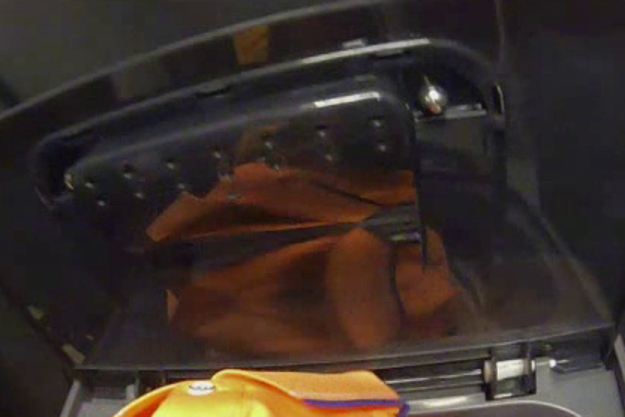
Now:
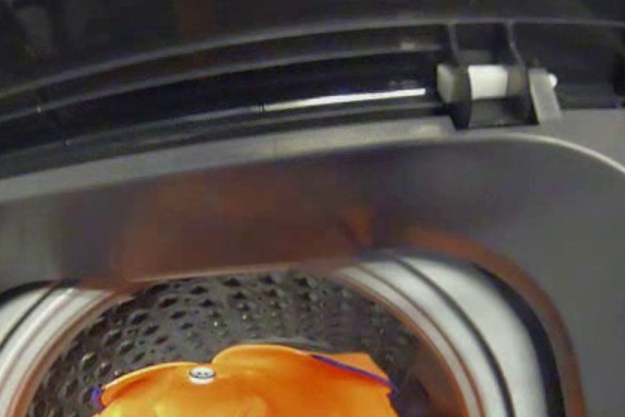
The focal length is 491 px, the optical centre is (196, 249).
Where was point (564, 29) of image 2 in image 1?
[564, 335]
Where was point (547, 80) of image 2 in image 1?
[549, 363]
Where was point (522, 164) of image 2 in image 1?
[524, 413]
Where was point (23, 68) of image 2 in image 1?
[249, 352]
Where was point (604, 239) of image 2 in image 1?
out of view
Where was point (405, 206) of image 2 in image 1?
out of view
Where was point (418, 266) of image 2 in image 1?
out of view
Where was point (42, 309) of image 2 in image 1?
out of view
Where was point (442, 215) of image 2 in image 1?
out of view
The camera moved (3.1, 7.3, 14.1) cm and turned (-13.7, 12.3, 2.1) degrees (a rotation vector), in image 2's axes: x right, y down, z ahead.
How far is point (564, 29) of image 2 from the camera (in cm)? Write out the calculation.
In image 1: (564, 335)
Lens distortion: too large to triangulate
Depth by eye ≈ 10.9 cm
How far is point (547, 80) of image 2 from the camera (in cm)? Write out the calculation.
In image 1: (549, 363)
Lens distortion: too large to triangulate
Depth by eye ≈ 12.0 cm
